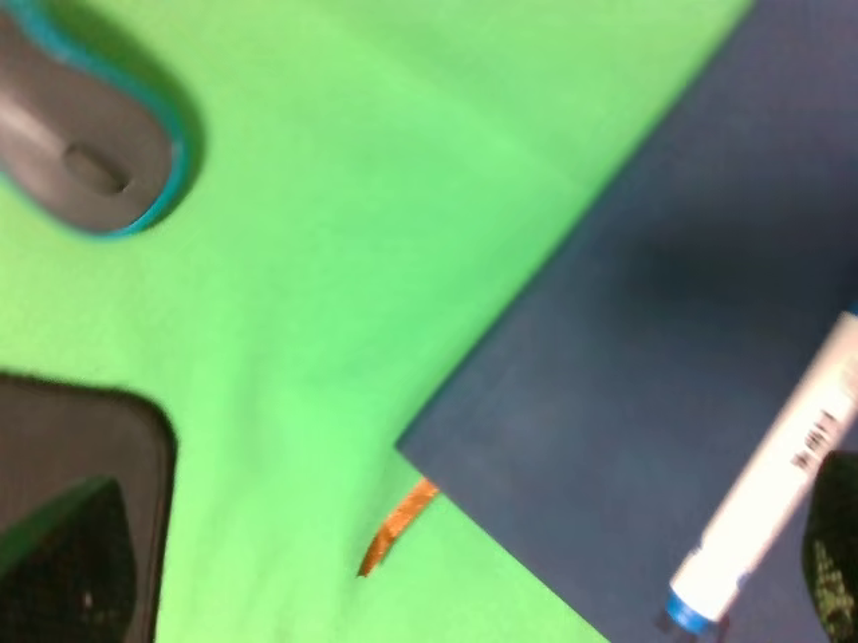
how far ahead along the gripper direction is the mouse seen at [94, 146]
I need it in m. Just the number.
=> 0.163
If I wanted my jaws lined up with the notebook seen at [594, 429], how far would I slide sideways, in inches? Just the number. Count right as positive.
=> 2.0
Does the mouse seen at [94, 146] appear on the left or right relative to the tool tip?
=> left
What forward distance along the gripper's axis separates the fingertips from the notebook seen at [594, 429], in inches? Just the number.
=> 5.3
